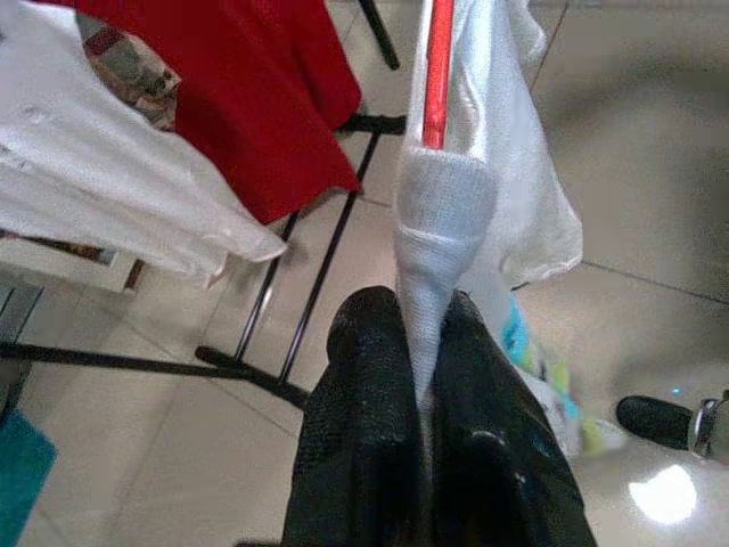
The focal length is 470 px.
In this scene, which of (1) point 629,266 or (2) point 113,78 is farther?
(1) point 629,266

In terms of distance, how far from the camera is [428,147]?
66mm

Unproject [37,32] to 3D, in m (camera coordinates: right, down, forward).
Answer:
(-0.327, -0.242, 0.452)

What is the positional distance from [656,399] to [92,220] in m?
0.919

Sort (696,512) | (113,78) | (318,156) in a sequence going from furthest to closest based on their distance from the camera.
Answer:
(318,156)
(696,512)
(113,78)

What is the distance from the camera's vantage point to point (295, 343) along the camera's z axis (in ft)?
3.515

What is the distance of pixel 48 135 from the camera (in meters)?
0.546

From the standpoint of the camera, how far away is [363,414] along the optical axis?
2.38 inches

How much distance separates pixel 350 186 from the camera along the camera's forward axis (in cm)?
100.4

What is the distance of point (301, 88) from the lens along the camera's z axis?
0.752 metres

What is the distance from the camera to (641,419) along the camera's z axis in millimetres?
715

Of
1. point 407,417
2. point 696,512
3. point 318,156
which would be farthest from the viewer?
point 318,156

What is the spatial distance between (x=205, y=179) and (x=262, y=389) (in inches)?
21.62

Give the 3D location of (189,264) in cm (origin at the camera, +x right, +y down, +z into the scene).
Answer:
(-33.5, -2.3, 86.2)

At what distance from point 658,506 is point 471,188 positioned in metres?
0.849

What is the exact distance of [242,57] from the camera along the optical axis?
0.657m

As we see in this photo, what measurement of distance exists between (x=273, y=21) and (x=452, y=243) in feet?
2.291

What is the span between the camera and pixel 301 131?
2.685 feet

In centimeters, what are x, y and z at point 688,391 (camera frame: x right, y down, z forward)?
(50.5, 17.9, 72.7)

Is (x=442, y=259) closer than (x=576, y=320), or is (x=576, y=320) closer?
(x=442, y=259)

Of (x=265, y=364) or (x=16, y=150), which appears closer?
(x=16, y=150)

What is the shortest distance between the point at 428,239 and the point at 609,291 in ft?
2.810

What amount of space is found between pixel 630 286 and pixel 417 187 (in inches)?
34.08
